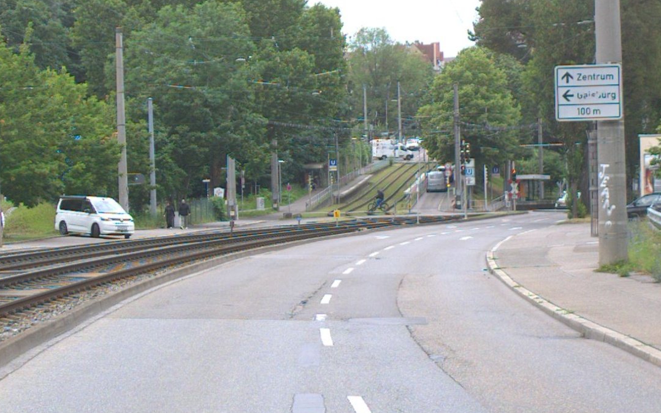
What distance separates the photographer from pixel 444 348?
22.9 meters

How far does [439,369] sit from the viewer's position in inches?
788

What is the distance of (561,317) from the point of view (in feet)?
95.9

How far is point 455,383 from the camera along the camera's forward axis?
18.4 m

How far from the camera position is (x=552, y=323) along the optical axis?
90.7ft

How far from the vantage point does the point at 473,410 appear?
15.9 meters

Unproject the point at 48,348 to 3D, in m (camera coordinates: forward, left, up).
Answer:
(21.08, 2.85, -1.43)

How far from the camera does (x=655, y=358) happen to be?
2067 centimetres

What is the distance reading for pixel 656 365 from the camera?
67.2 ft

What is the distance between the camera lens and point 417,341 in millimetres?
24220
